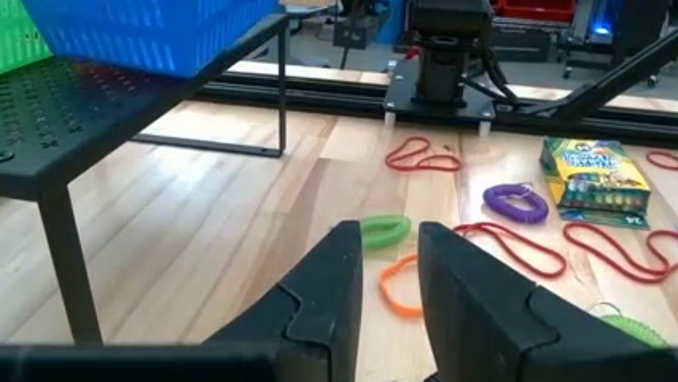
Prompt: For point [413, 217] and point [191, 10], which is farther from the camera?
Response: Point [413, 217], it's more distant.

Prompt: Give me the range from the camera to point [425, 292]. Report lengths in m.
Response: That's 0.098 m.

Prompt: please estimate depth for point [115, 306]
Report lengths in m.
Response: Somewhere near 0.324 m.

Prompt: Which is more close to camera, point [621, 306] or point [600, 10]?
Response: Point [621, 306], it seems.

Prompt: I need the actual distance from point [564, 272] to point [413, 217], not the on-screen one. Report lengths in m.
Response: 0.120 m or so.

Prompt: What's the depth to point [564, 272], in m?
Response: 0.366 m.

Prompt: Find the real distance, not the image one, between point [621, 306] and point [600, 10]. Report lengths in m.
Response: Roughly 3.816 m in a straight line.

